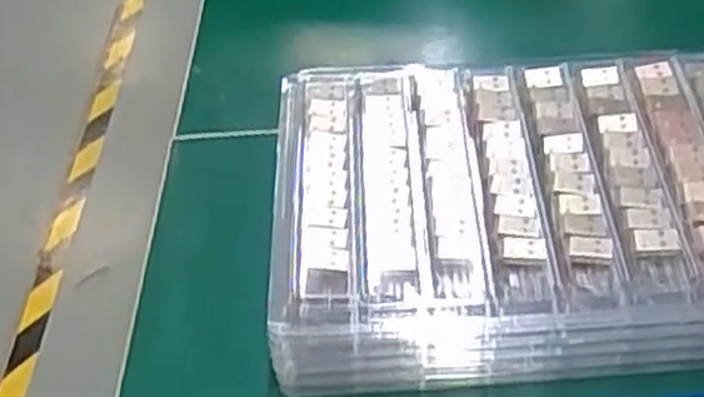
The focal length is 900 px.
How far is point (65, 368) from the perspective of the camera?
1572 millimetres

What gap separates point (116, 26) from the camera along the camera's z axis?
2.047 m

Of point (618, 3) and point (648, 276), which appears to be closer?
point (648, 276)

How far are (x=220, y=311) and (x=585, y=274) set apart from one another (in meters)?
0.170

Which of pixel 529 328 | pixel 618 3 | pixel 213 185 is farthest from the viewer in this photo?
pixel 618 3

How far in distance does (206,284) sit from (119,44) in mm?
1561

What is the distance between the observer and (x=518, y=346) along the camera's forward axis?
376 millimetres

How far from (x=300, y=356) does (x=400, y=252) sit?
0.201 ft

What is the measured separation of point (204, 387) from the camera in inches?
15.86

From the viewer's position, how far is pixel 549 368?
1.260ft

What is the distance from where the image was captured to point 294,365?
38.3 centimetres

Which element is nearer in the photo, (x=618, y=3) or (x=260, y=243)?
(x=260, y=243)

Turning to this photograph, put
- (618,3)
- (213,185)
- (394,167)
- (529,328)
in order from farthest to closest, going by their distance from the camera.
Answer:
(618,3) > (213,185) > (394,167) > (529,328)

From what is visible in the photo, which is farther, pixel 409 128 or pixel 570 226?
pixel 409 128

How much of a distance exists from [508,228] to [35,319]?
1202mm

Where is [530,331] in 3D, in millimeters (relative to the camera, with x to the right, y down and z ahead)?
(75, 55, 371)

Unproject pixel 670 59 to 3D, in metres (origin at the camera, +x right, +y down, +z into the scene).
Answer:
(0.163, -0.071, 0.451)

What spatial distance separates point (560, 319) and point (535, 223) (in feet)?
0.150

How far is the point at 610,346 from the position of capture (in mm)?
377

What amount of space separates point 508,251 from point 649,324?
0.216ft

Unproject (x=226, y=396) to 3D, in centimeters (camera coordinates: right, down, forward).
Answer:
(-5.5, 8.7, 39.7)

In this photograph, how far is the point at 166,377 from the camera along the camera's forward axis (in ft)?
1.354

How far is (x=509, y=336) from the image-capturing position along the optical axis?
1.220 feet
